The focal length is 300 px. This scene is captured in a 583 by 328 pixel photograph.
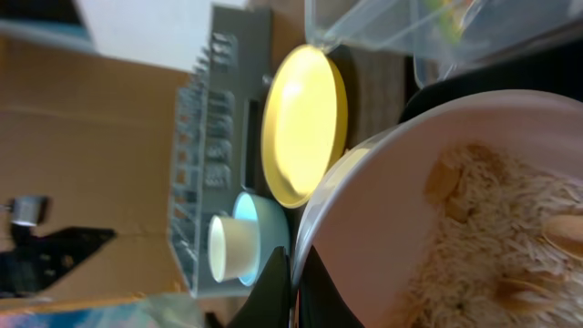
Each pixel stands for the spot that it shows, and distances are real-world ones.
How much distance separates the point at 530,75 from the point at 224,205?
15.84 inches

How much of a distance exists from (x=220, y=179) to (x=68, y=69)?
2.710 ft

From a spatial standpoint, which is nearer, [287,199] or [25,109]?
[287,199]

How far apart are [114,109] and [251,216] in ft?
2.665

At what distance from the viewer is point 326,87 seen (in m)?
0.315

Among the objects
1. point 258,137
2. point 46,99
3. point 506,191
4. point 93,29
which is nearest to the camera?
point 506,191

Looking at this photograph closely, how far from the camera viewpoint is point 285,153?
39.8 centimetres

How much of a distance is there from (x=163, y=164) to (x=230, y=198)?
0.679 m

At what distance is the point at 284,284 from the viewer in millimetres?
72

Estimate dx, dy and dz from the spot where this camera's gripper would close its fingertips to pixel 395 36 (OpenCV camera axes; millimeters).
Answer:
(53, -97, 52)

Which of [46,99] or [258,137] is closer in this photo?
[258,137]

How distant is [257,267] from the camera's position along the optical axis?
1.148 feet

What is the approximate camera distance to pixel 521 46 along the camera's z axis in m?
0.144

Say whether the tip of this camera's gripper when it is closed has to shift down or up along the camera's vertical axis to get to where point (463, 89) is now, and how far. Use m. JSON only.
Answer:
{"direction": "up", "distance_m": 0.073}

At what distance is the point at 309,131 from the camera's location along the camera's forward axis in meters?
0.345

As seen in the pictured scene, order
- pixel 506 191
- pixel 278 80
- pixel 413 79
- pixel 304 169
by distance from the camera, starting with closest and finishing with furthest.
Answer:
pixel 506 191, pixel 413 79, pixel 304 169, pixel 278 80

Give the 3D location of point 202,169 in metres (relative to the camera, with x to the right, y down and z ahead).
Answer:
(-0.131, 0.011, 0.451)

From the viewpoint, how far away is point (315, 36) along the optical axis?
0.153 metres

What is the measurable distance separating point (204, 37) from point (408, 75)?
75.0 centimetres

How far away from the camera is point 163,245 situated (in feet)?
3.394

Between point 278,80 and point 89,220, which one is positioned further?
point 89,220

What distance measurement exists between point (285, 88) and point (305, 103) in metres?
0.051

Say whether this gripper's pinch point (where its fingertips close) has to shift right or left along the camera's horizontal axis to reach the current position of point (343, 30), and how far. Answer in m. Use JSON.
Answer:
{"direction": "right", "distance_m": 0.025}

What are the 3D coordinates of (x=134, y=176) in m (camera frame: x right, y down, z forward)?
(-0.527, 0.046, 1.006)

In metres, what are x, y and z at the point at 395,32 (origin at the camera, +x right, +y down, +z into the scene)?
(0.051, -0.062, 0.141)

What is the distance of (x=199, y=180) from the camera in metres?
0.449

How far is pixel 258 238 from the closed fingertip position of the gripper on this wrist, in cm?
26.5
